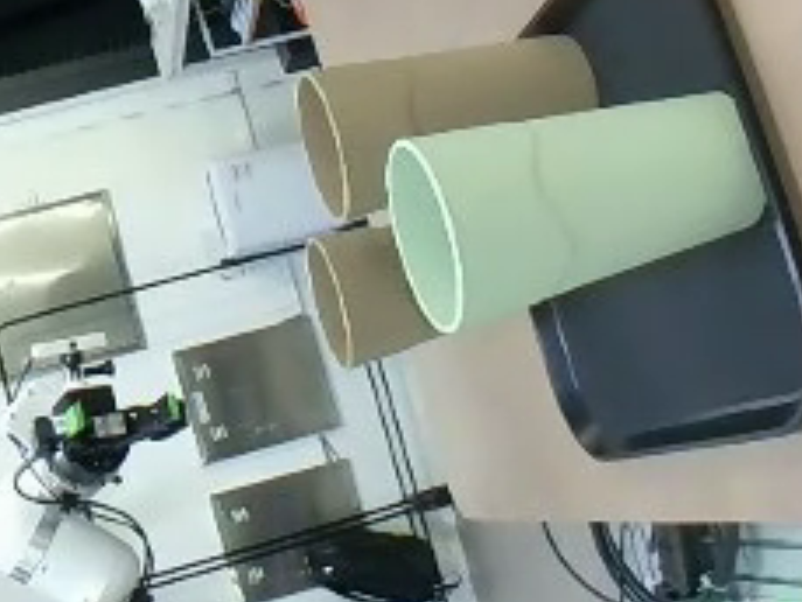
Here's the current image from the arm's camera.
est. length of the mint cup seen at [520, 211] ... 16.8 centimetres
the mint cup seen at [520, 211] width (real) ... 6.9 centimetres
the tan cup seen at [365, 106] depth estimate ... 65.4 centimetres
